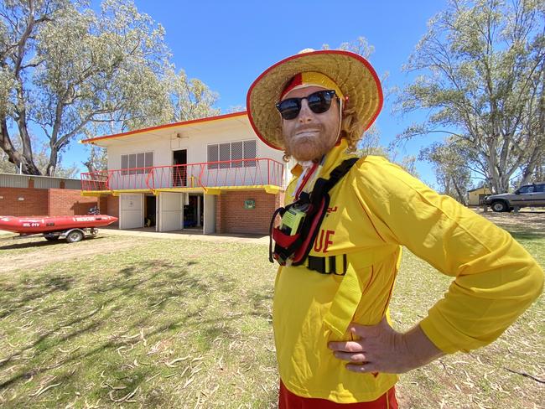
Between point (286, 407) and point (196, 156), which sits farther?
point (196, 156)

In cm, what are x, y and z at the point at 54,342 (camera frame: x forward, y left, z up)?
(308, 258, -163)

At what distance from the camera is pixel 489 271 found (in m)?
0.77

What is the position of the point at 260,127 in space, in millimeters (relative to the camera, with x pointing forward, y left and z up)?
(2072, 97, 612)

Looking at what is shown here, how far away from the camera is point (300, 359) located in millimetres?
1079

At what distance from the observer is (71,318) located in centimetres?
367

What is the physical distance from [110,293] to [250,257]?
3.71 meters

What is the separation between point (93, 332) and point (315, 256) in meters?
3.61

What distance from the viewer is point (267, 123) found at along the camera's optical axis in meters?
2.02

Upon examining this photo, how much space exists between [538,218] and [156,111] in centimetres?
2767

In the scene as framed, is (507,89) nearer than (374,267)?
No

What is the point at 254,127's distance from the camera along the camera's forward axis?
211 centimetres

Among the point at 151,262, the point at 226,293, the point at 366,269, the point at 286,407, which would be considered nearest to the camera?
the point at 366,269

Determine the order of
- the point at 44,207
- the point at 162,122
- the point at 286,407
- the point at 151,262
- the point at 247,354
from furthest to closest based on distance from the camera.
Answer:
the point at 162,122
the point at 44,207
the point at 151,262
the point at 247,354
the point at 286,407

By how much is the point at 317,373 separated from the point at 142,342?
2.81m

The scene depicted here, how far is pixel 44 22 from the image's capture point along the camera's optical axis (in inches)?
765

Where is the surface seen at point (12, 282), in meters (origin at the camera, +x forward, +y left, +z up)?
(5.34, 5.34, -1.59)

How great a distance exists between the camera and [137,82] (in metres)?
20.4

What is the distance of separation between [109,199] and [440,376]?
20237 millimetres

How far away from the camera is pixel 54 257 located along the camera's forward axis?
7.55 metres

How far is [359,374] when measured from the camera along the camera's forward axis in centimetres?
104

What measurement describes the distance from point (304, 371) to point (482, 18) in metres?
25.4
